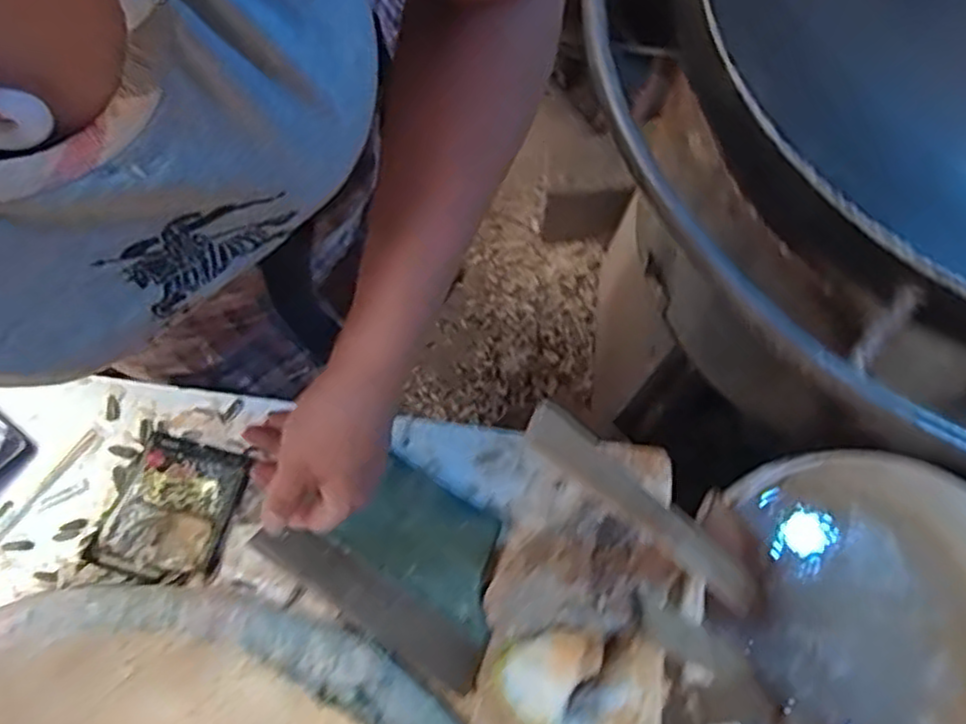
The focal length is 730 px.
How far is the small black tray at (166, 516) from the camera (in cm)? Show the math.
Endpoints: (193, 440), (140, 582)
Real size ≈ 12.0 cm
Apparent size = sqrt((193 - 140)^2 + (582 - 440)^2) = 152 px
Depth = focal length * real size / apparent size = 730 * 12.0 / 152 = 57.6 cm
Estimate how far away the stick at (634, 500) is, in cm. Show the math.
Endpoints: (533, 416), (755, 598)
Real size ≈ 20.3 cm
Apparent size = sqrt((755 - 533)^2 + (598 - 416)^2) = 287 px
Depth = focal length * real size / apparent size = 730 * 20.3 / 287 = 51.6 cm
